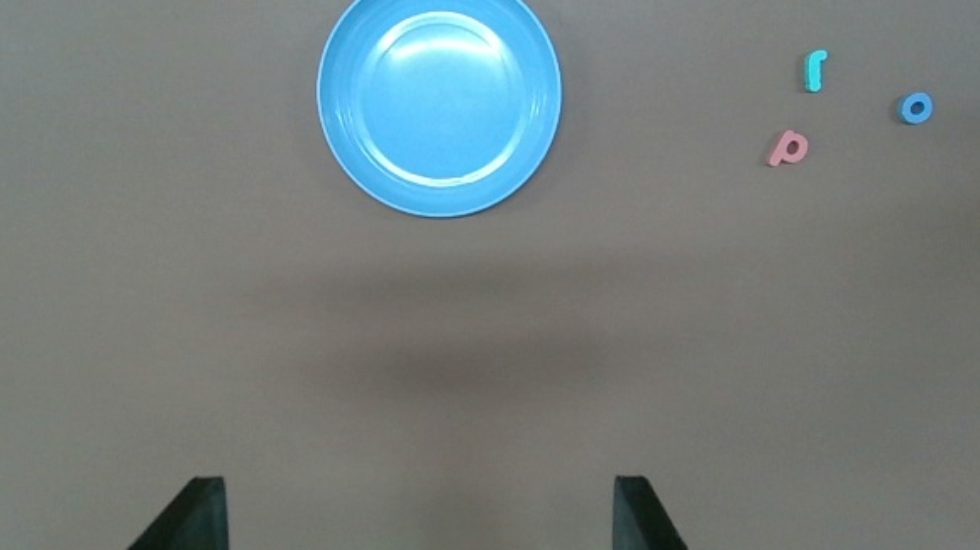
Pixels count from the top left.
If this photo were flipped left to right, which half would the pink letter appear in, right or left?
left

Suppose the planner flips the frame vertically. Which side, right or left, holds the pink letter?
right

